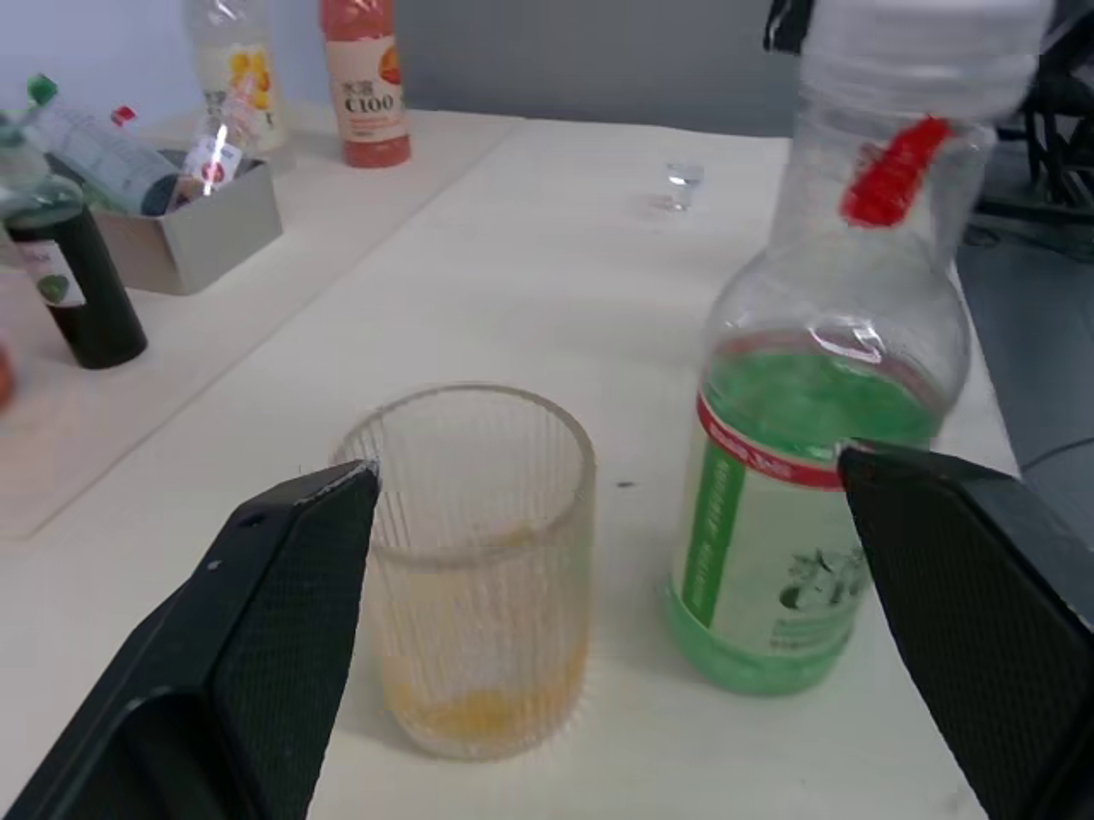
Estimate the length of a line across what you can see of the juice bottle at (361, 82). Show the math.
True size ≈ 5.9 cm
Edge pixels: (332, 86), (400, 78)
Apparent size = √((400 - 332)² + (86 - 78)²) = 68 px
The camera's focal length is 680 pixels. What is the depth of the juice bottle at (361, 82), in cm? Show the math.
Depth = focal length · true size / apparent size = 680 · 5.9 / 68 = 59.0 cm
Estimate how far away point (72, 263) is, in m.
0.33
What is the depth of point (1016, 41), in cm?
11.0
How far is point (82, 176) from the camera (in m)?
0.47
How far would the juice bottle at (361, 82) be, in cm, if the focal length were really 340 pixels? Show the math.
Depth = focal length · true size / apparent size = 340 · 5.9 / 68 = 29.5 cm
